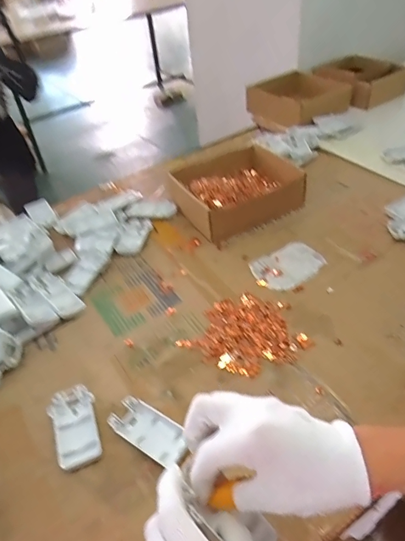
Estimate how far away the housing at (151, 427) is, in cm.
46.5
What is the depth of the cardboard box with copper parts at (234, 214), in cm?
77.7
